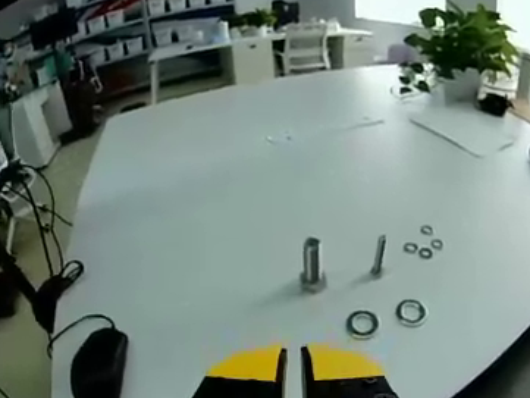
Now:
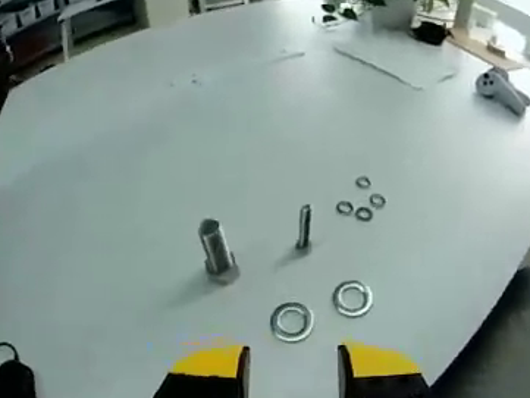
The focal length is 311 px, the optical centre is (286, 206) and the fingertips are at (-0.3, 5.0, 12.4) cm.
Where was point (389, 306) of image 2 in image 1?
[440, 320]
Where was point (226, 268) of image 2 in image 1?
[317, 280]
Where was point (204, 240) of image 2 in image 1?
[307, 251]
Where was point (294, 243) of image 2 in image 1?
[369, 268]
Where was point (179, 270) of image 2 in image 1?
[276, 279]
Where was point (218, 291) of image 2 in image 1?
[307, 297]
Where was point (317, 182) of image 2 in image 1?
[389, 225]
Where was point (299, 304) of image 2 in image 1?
[369, 312]
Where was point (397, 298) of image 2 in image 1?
[447, 316]
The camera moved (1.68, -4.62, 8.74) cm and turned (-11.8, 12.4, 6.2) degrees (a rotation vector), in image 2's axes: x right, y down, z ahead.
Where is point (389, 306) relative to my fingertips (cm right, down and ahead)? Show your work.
Match in image 1: (440, 320)
Lens distortion: too large to triangulate
Estimated depth ~ 26.8 cm
Right of the camera ~ 9.7 cm
Down from the camera ~ 9.3 cm
From the fingertips = (right, down, depth) - fingertips = (9.7, 9.3, 26.8) - (-0.3, 5.0, 12.4) = (10.0, 4.3, 14.4) cm
Between the fingers? no
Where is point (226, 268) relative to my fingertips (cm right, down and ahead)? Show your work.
Match in image 1: (317, 280)
Lens distortion: small
Corrected for the turn = (317, 280) rotated by (11.8, -12.4, -6.2) degrees = (254, 214)
Disparity in y = 214 - 268 = -54 px
Pixels from centre = 214 - 206 = 8 px
Depth = (focal length * move down - pixels from centre * move ahead) / disparity = (311 * (-4.62) - 8 * 8.74) / (-54) = (-1436.82 - 69.92) / (-54) = -1506.74 / (-54) = 27.9 cm
Right of the camera ~ -5.5 cm
Down from the camera ~ 5.7 cm
From the fingertips = (right, down, depth) - fingertips = (-5.5, 5.7, 27.9) - (-0.3, 5.0, 12.4) = (-5.2, 0.7, 15.5) cm
Between the fingers? no
